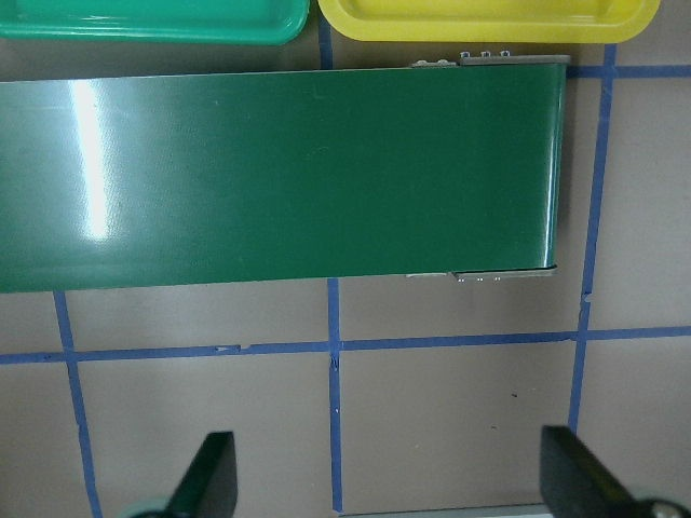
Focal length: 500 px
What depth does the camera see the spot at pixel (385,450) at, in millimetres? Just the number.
505
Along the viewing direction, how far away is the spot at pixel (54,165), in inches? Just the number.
14.1
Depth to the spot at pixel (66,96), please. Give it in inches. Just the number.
13.6
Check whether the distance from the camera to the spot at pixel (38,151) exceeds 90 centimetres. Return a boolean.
false
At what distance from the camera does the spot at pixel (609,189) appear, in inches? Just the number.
17.6
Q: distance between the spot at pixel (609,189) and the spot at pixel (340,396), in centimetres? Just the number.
31.3
